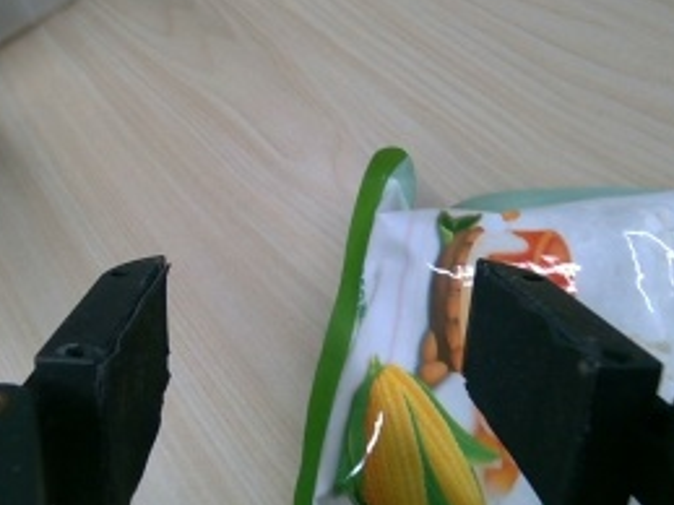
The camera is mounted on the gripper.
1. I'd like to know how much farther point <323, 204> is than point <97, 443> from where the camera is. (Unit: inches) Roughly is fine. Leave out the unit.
6
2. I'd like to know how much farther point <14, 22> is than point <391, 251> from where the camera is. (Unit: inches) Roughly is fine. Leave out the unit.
5
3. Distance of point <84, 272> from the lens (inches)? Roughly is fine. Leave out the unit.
9
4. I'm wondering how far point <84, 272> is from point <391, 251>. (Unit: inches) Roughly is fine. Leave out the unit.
5
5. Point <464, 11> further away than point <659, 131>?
Yes.
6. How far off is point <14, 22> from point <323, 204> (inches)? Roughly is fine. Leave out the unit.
8
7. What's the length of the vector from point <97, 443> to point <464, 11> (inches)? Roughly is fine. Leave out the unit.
10
